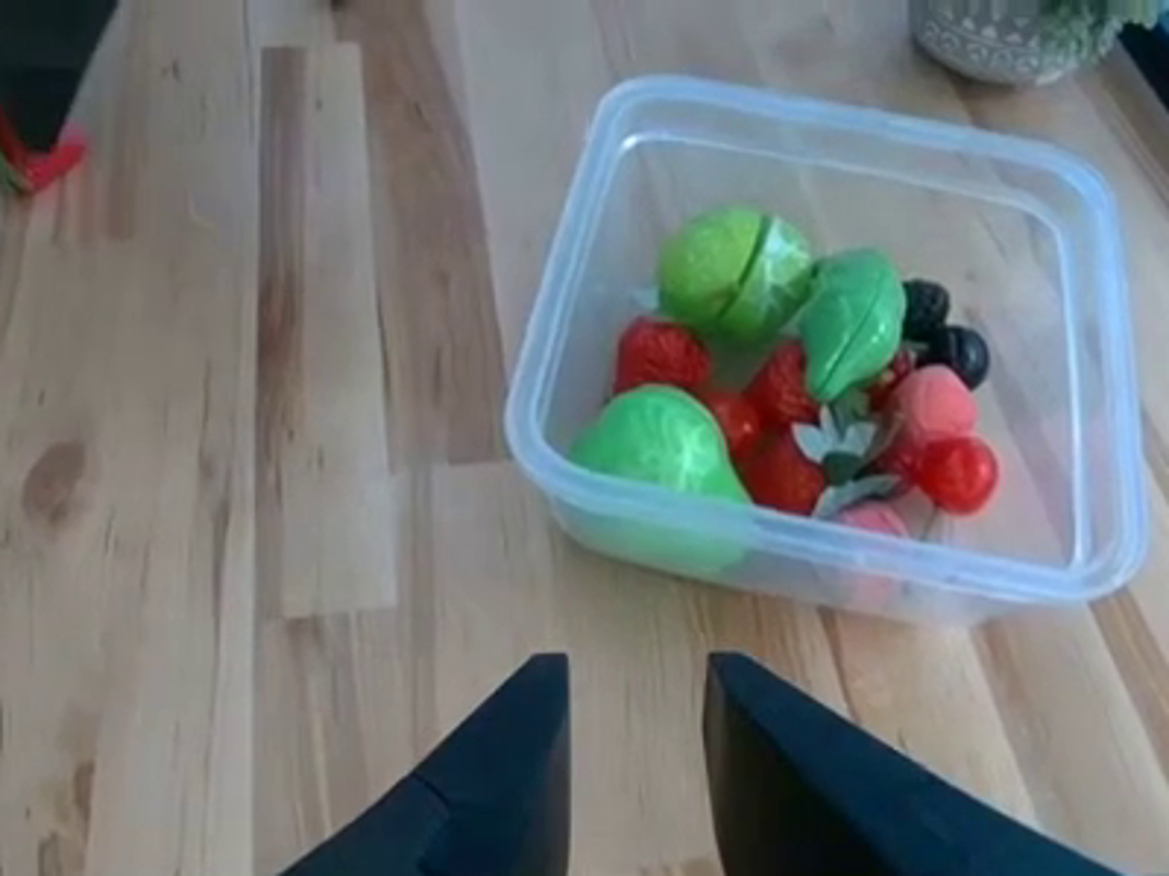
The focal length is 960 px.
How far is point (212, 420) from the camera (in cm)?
31.6
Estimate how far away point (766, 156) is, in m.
0.341
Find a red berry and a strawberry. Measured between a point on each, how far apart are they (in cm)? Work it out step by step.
Red berry: at (956, 467), depth ~ 30.5 cm
Strawberry: at (663, 355), depth ~ 31.6 cm
Gap across the image ~ 10.0 cm
Depth gap = 31.6 - 30.5 = 1.1 cm
Straight-line distance = sqrt(gap across the image**2 + depth gap**2) = sqrt(10.0**2 + 1.1**2) = 10.1 cm
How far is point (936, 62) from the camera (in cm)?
44.5
